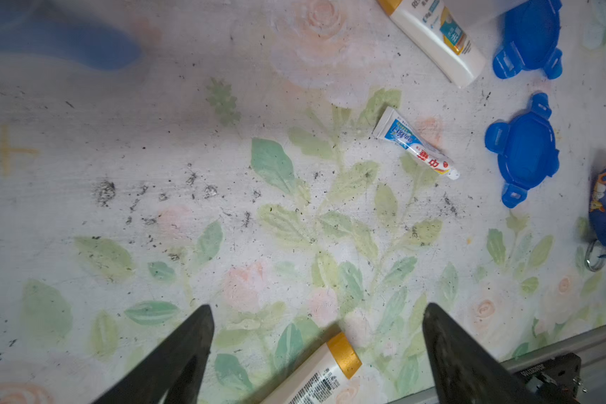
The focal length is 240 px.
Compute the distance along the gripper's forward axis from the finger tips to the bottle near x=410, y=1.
18.9 centimetres

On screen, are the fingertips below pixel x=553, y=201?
yes

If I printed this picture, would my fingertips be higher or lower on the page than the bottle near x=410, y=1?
lower

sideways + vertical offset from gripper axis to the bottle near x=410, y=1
right: 7.8 centimetres; up: 12.7 centimetres

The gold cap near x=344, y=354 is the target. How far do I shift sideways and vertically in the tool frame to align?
right: 2.2 centimetres; down: 14.9 centimetres

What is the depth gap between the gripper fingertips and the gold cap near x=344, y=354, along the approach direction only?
7.2 centimetres

